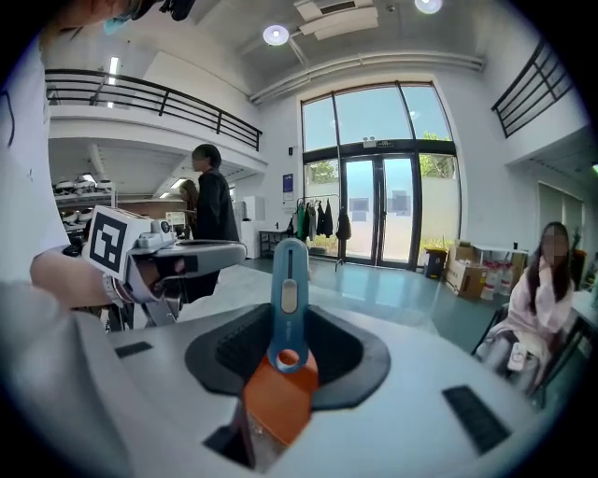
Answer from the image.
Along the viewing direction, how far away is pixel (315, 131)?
It's about 118.3 in away.
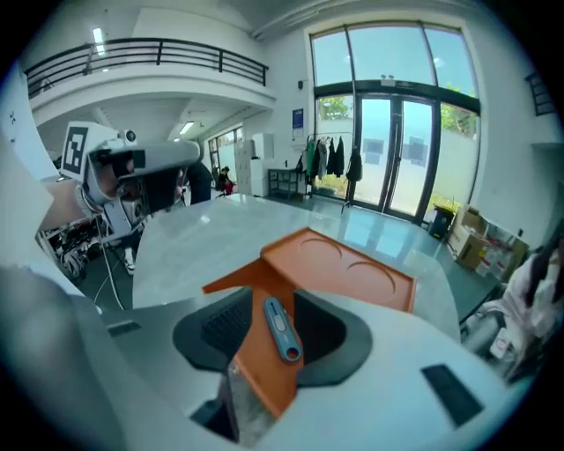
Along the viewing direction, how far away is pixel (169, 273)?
It's about 10.8 in away.
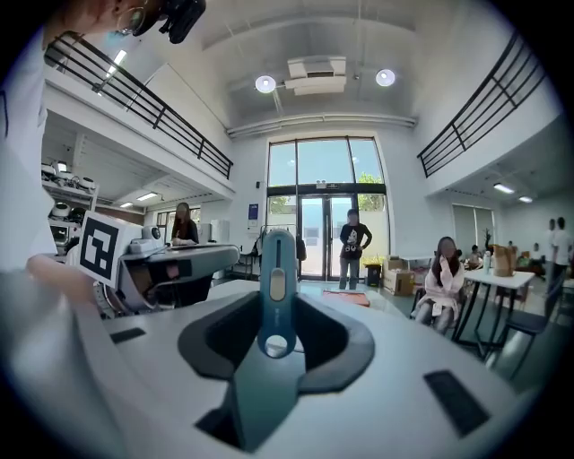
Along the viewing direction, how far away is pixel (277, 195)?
It's about 154.6 in away.
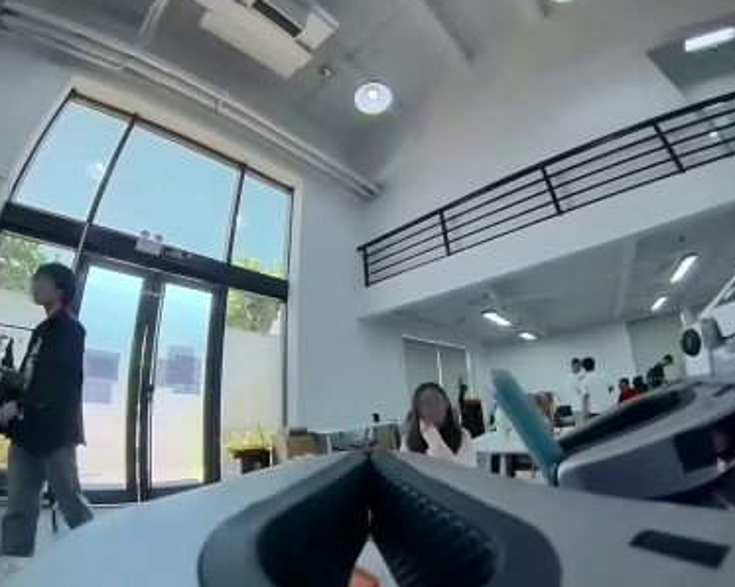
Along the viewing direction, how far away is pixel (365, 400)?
It's about 167.6 in away.
